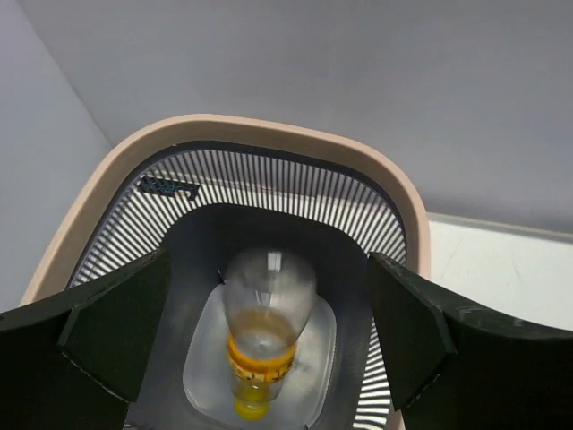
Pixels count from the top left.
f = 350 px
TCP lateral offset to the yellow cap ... left: 2.8 cm
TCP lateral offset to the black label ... left: 10.8 cm
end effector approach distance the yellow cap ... 0.7 cm
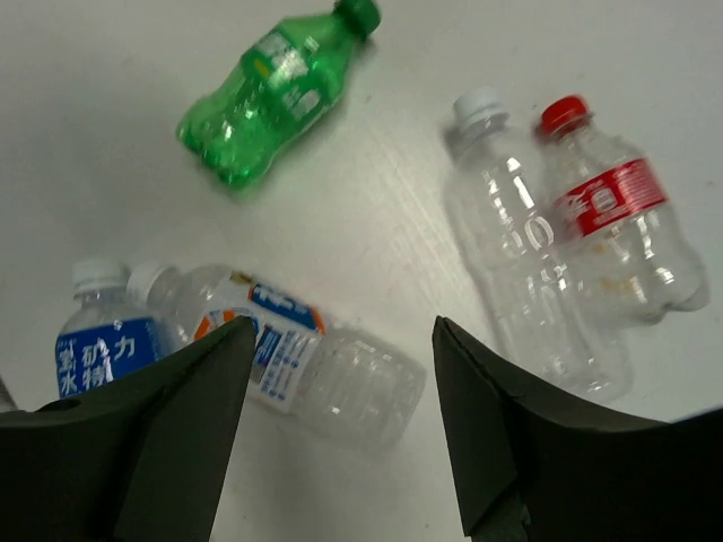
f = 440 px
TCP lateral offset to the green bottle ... left: 4.0 cm
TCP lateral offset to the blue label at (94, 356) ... left: 15.4 cm
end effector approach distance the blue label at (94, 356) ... 4.6 cm
